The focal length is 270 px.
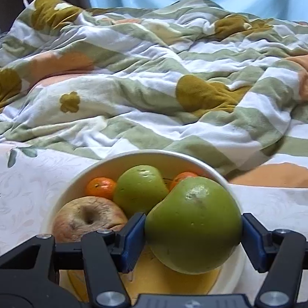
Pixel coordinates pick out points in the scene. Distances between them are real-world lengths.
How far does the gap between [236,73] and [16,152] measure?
23.13 inches

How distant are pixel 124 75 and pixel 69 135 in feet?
0.834

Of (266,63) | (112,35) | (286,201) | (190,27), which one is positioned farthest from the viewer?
(190,27)

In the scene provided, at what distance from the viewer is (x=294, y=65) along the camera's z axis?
0.632m

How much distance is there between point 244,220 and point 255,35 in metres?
0.874

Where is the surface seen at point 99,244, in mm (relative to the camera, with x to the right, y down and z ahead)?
(-19, 30, 89)

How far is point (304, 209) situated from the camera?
25.5cm

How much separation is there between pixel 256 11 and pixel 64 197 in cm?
127.8

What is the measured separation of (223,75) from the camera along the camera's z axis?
28.97 inches

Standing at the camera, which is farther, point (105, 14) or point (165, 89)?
point (105, 14)

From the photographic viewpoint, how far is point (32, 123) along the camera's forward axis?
0.714 metres

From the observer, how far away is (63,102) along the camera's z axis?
71.3 centimetres

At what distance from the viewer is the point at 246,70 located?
704mm

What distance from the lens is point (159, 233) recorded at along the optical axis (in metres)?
0.117

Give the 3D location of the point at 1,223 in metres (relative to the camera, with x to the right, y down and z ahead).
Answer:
(-0.196, 0.086, 0.306)

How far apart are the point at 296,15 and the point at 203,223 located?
136.6cm

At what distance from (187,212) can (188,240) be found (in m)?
0.012

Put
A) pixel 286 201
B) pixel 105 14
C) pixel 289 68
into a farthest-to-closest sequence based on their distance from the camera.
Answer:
pixel 105 14
pixel 289 68
pixel 286 201

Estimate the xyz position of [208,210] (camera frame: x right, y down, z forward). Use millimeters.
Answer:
(22, 23, 112)

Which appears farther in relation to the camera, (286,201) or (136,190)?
(286,201)

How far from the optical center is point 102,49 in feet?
2.687

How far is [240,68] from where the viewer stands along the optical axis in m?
0.740
